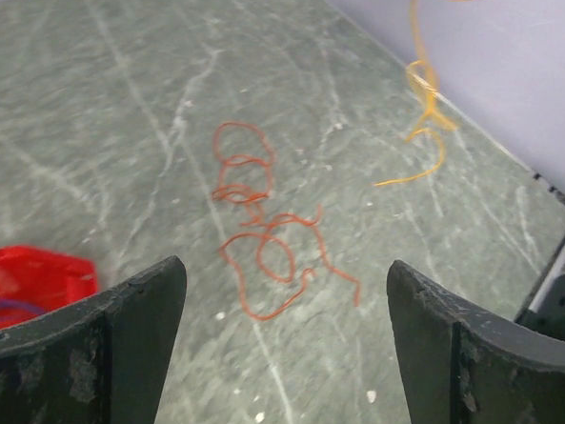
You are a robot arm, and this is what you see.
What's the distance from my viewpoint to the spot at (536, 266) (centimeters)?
About 50.6 centimeters
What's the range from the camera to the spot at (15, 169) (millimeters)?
About 416 millimeters
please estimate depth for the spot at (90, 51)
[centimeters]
About 51.8 centimeters
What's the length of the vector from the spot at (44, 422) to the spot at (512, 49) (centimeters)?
About 69.1 centimeters
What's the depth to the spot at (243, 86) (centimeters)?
About 55.0 centimeters
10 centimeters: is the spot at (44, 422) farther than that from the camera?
Nope
